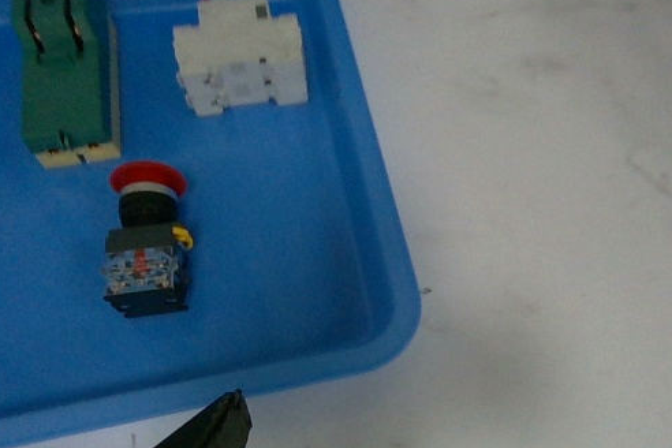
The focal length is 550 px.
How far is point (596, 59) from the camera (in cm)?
41.0
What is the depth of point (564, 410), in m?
0.285
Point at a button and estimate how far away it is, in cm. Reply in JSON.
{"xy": [145, 241], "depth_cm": 26.9}
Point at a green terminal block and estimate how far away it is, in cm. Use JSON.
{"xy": [68, 77], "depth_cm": 31.4}
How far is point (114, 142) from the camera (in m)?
0.318
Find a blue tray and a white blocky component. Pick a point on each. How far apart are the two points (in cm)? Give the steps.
Blue tray: pixel (384, 261), depth ≈ 27.9 cm
White blocky component: pixel (241, 56), depth ≈ 32.3 cm
Difference across the image ≈ 15.2 cm
Depth difference = 32.3 - 27.9 = 4.4 cm
Distance = √(difference across the image² + depth difference²) = √(15.2² + 4.4²) = 15.8 cm
